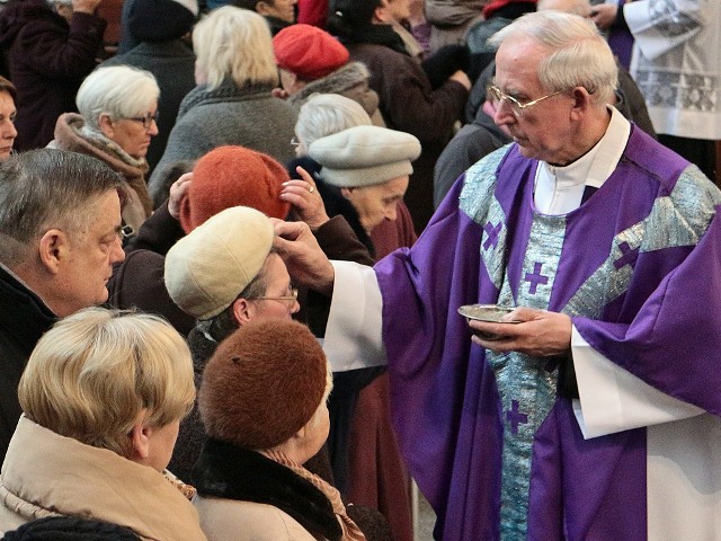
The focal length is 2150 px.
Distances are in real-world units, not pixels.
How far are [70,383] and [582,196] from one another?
89.9 inches

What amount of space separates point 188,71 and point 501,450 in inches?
194

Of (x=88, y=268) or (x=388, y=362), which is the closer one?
(x=88, y=268)

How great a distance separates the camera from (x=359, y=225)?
288 inches

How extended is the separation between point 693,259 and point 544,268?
53 cm

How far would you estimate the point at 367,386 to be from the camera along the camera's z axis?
6.87 meters

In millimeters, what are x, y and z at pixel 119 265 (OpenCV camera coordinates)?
(-720, -15, 6429)

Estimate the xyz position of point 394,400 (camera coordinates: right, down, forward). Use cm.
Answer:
(10, 38, 619)

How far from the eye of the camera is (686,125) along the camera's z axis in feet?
35.9

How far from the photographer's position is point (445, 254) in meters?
6.18

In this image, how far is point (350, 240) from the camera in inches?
258

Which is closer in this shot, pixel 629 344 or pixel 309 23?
pixel 629 344

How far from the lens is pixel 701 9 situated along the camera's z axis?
1067 cm

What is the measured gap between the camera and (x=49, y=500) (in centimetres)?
373

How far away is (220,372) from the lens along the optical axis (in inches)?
171

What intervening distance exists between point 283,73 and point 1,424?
220 inches

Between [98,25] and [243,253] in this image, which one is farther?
[98,25]

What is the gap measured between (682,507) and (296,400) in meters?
1.79

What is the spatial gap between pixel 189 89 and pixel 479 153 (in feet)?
6.50

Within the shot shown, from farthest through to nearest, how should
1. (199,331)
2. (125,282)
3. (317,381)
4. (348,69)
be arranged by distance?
(348,69) > (125,282) > (199,331) > (317,381)

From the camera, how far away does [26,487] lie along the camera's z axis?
3.76m

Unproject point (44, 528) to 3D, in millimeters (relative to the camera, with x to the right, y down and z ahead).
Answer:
(-518, 422, 3517)

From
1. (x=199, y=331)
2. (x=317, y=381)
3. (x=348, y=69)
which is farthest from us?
(x=348, y=69)
